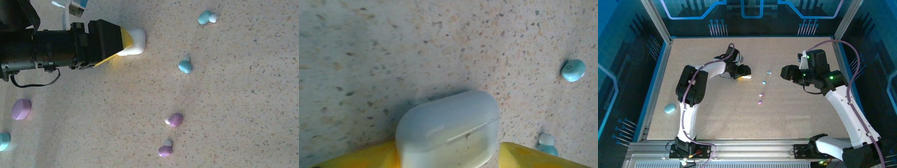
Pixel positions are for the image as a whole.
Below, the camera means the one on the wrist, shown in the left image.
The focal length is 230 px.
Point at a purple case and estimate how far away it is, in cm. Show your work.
Location: (21, 109)
Edge pixels: (21, 98), (21, 119)
Size in pixels = 119 - 98 = 21 px
Real size: about 5.4 cm
Depth = focal length * real size / size in pixels = 230 * 5.4 / 21 = 59.1 cm
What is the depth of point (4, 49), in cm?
29.7
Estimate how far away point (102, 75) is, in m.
0.452
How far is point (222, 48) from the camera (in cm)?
32.4
